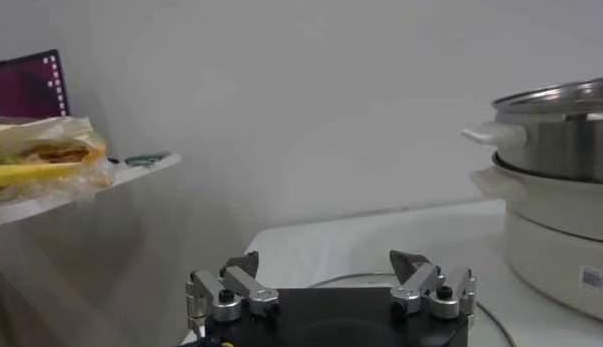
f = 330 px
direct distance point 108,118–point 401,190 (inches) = 27.6
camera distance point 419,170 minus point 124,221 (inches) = -6.0
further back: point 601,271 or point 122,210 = point 122,210
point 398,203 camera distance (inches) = 28.2
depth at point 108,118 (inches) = 31.0
